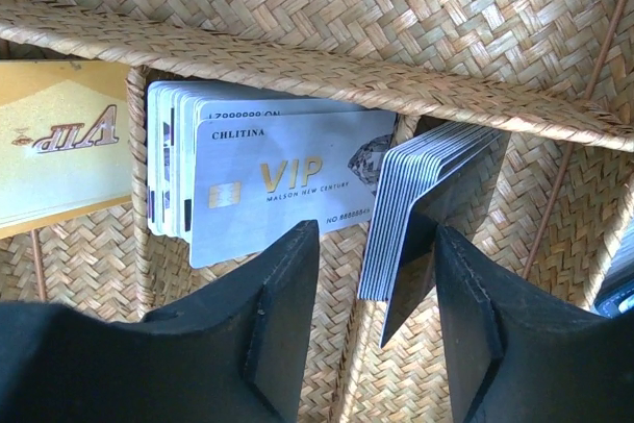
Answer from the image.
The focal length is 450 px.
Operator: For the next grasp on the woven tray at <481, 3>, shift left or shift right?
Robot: Right.
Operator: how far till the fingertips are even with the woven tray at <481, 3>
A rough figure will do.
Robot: About 88 mm.
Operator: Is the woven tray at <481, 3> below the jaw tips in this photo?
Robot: No.
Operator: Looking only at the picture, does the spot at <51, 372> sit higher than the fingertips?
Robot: No.
